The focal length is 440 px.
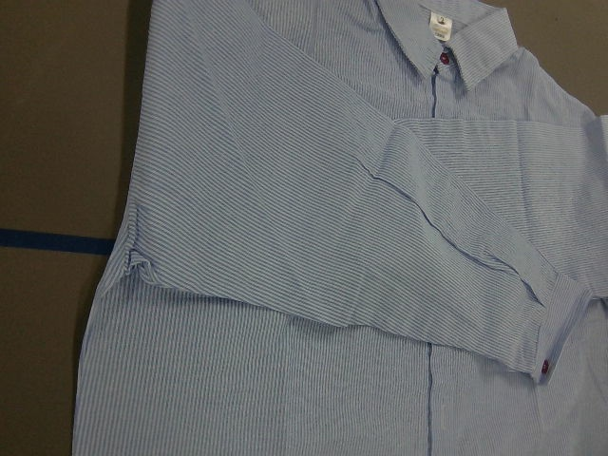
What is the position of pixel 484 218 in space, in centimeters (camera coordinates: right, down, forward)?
(17.1, -1.2, 41.8)

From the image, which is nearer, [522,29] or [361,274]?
[361,274]

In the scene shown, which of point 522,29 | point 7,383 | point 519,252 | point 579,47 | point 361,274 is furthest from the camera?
point 579,47

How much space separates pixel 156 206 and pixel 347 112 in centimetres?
17.2

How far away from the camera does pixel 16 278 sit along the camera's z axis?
0.810 ft

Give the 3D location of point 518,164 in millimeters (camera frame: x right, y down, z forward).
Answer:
(220, -68, 455)

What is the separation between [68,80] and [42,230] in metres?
0.094

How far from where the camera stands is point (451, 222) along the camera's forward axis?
397 millimetres

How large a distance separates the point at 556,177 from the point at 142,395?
46.0 cm

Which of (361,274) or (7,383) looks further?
(361,274)

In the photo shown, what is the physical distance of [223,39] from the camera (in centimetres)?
32.3

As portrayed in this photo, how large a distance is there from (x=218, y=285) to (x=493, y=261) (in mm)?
261

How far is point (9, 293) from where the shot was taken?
0.244 m

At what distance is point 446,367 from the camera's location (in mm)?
376

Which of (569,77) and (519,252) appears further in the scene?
(569,77)

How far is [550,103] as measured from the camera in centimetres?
50.0

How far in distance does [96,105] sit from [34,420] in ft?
0.614

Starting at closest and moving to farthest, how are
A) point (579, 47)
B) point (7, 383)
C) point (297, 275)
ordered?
point (7, 383)
point (297, 275)
point (579, 47)

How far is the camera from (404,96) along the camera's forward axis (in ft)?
1.296

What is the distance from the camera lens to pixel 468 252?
40.0 centimetres

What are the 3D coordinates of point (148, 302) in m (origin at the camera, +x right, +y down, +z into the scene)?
(-0.097, 0.045, 0.276)

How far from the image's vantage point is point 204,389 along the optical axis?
284 mm

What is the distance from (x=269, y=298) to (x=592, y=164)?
44.3 cm
